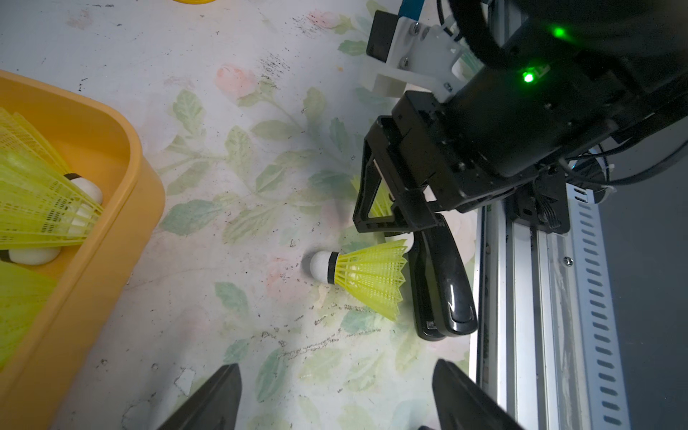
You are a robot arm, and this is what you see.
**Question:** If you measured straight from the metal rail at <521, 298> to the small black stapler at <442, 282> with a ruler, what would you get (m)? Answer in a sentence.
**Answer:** Between the metal rail at <521, 298> and the small black stapler at <442, 282>, the distance is 0.118 m.

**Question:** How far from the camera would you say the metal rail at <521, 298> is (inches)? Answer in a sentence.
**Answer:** Seen from the camera, the metal rail at <521, 298> lies at a depth of 9.6 in.

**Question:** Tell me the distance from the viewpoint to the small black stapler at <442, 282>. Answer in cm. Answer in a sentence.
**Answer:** The camera is separated from the small black stapler at <442, 282> by 19.2 cm.

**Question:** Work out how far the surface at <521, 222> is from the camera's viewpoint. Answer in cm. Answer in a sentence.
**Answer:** Along the camera's viewing axis, the surface at <521, 222> is 26.8 cm out.

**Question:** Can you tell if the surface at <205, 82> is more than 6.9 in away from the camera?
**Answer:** yep

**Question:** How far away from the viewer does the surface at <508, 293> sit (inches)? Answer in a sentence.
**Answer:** From the lens, the surface at <508, 293> is about 9.6 in away.

